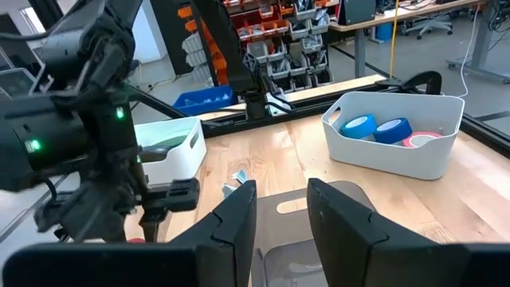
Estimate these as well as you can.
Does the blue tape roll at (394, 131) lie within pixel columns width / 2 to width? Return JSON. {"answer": "yes"}
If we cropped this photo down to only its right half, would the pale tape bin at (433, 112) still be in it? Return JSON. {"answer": "yes"}
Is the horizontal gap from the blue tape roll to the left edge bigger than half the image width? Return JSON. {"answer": "yes"}
